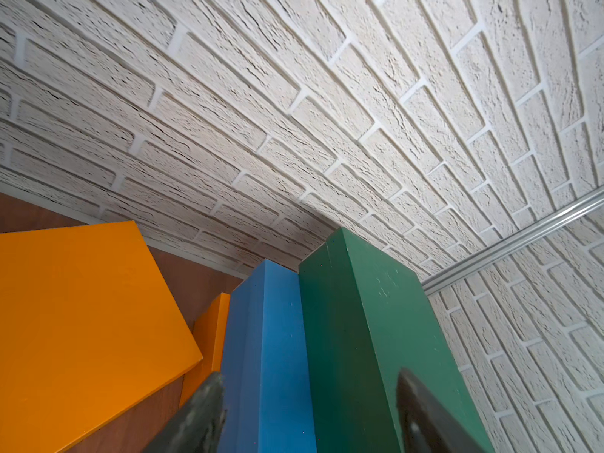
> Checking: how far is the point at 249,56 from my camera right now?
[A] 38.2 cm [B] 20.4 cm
[A]
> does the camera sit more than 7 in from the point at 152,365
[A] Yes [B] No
[A]
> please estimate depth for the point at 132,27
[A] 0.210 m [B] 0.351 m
[B]
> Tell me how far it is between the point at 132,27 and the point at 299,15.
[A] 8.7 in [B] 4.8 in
[A]
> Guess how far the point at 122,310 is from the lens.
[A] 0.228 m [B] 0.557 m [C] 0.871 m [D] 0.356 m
[D]
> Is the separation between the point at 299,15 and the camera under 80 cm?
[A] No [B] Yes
[B]
